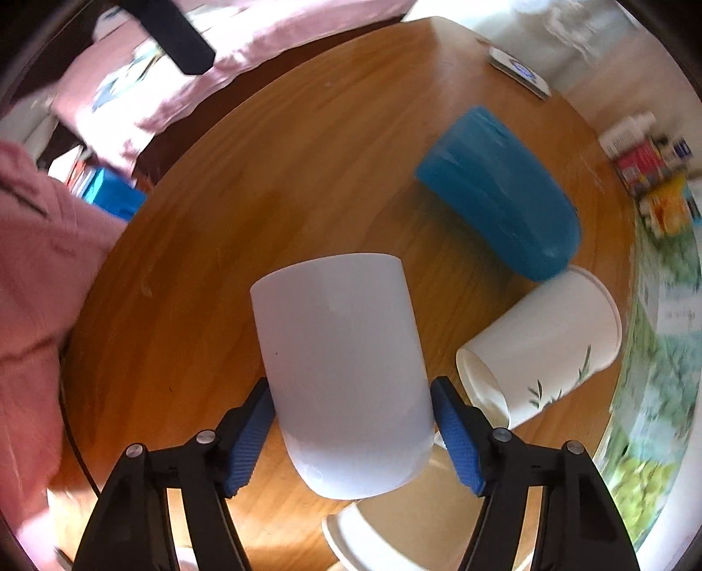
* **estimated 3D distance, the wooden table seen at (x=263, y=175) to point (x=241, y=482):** 162mm.
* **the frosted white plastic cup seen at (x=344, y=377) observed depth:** 86mm.
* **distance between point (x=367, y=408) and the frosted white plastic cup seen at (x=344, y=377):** 13mm.
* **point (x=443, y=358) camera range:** 151mm.
